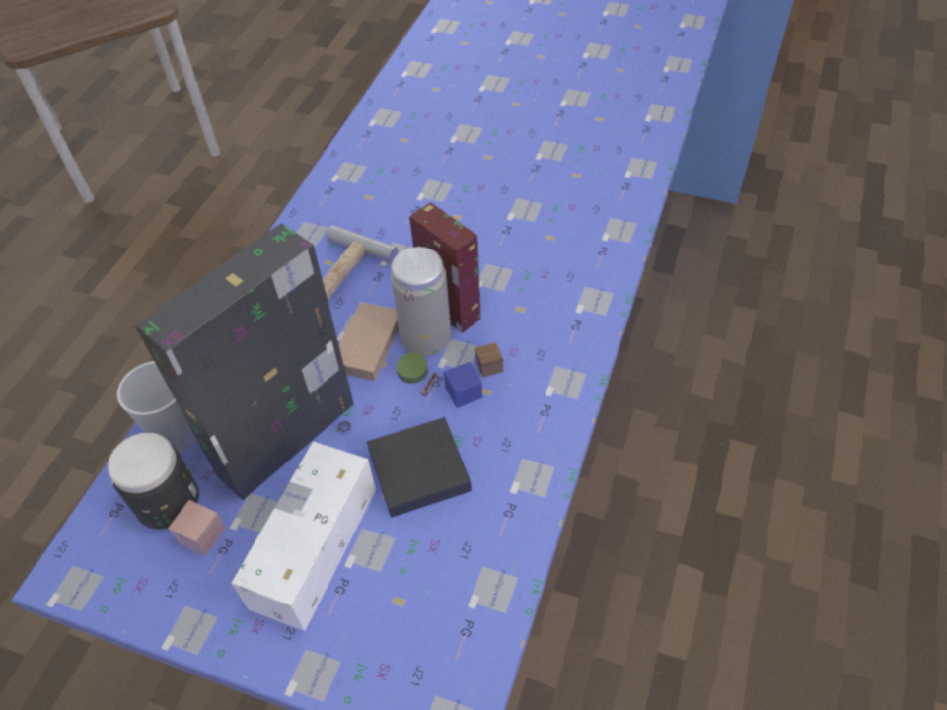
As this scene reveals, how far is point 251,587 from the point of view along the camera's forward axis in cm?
88.9

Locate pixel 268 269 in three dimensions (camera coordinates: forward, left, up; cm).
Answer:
(86.4, 20.7, 8.6)

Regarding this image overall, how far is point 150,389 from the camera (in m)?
1.06

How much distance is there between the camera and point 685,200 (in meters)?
2.35

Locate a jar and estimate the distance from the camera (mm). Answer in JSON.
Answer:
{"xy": [421, 301], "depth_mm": 1067}

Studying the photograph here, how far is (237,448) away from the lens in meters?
0.97

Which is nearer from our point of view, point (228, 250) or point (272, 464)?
point (272, 464)

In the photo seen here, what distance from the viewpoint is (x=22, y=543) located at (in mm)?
1776

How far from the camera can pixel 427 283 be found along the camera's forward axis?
1.05 metres

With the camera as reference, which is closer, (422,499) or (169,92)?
(422,499)

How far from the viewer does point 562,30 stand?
5.374 feet

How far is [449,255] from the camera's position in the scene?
1077mm

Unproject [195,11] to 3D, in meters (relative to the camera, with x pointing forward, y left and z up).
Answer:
(3.028, 0.986, 1.221)

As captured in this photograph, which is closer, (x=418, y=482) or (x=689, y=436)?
(x=418, y=482)

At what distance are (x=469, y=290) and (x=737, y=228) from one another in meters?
1.37

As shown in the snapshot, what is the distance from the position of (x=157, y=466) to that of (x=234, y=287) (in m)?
0.24

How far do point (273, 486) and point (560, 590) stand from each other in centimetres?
81.3

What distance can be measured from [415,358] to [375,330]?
0.232ft

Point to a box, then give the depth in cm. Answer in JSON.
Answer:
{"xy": [418, 466], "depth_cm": 102.8}
